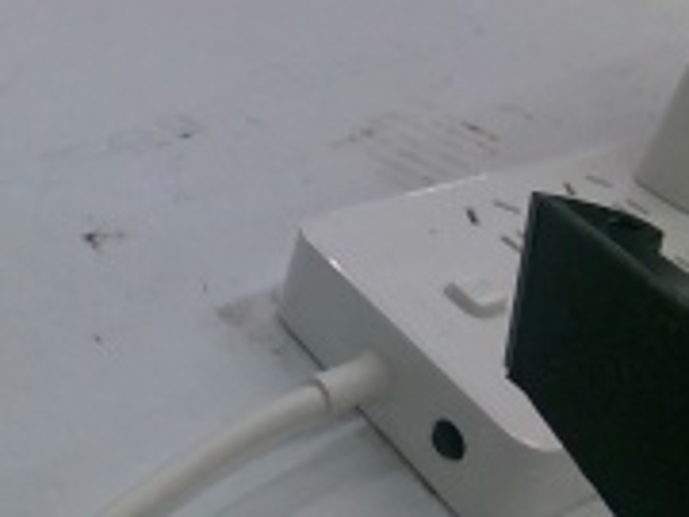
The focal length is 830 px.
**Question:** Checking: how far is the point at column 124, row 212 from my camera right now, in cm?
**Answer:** The point at column 124, row 212 sits about 25.8 centimeters away.

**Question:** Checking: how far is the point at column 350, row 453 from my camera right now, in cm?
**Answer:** The point at column 350, row 453 sits about 20.4 centimeters away.

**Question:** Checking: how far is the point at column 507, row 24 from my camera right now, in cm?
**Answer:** The point at column 507, row 24 sits about 47.8 centimeters away.

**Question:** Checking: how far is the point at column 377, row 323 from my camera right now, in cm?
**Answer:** The point at column 377, row 323 sits about 20.2 centimeters away.

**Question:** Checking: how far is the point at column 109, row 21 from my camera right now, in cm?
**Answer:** The point at column 109, row 21 sits about 37.7 centimeters away.

